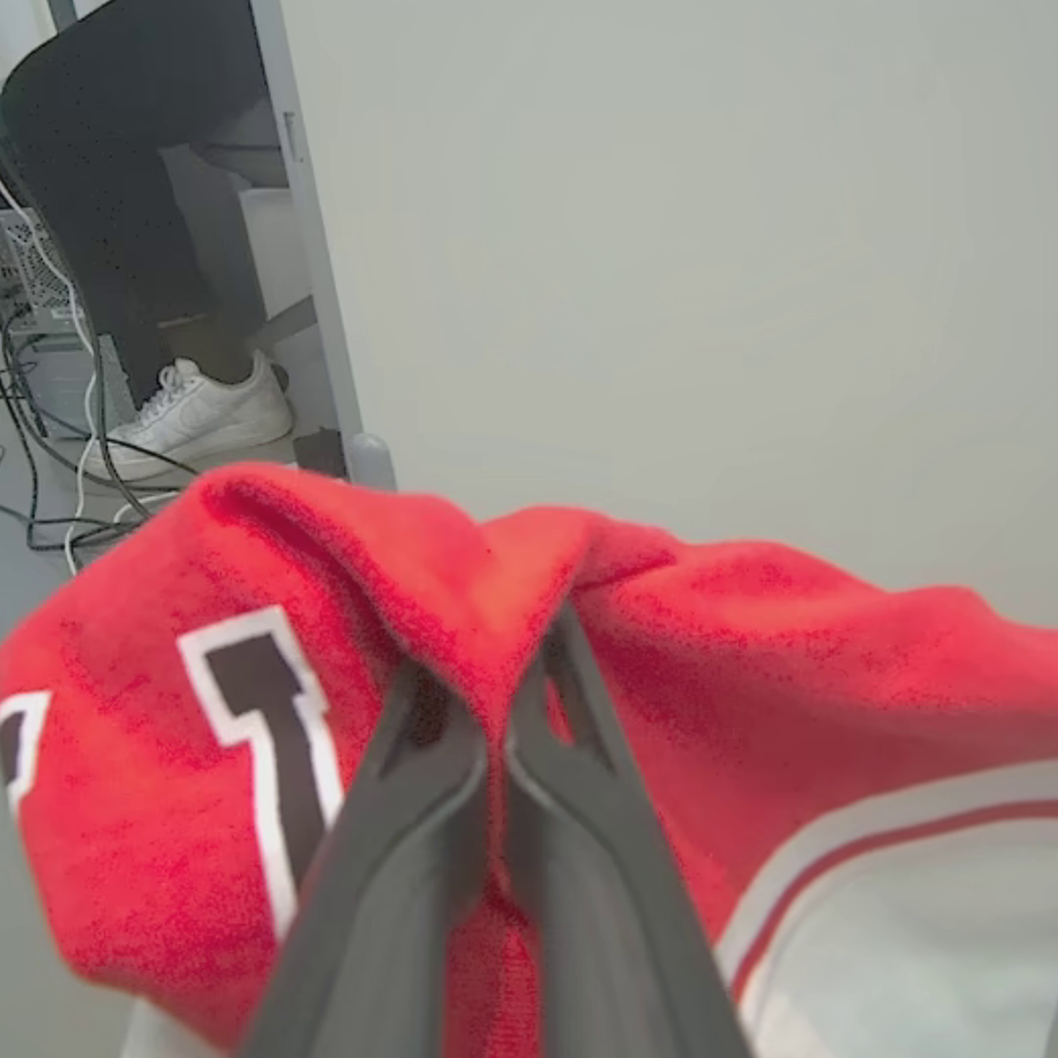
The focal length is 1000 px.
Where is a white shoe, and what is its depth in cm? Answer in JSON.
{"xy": [206, 422], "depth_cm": 147.7}
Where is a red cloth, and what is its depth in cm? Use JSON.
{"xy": [820, 690], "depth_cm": 11.2}
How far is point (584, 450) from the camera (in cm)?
78.1
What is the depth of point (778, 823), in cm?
12.2
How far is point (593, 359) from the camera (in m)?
0.734
